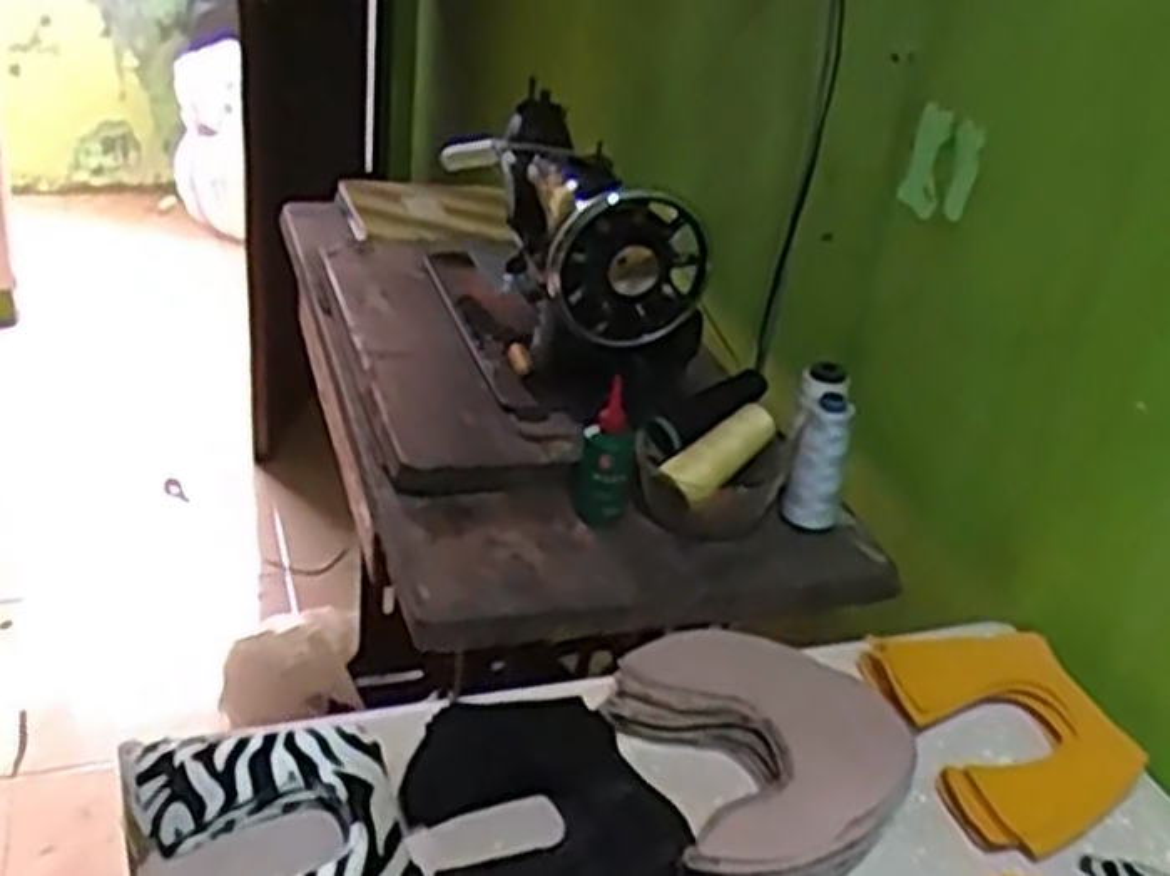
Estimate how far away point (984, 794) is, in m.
0.788
